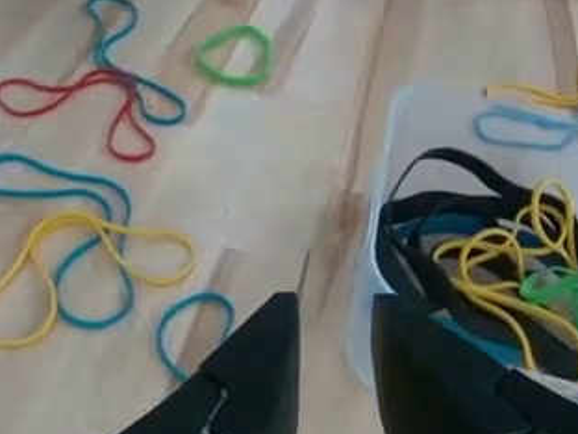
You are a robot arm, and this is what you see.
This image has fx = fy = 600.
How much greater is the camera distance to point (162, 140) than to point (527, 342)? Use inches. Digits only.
3.7
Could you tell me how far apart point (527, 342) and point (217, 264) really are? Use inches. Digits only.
6.0
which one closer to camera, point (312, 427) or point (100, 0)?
point (312, 427)
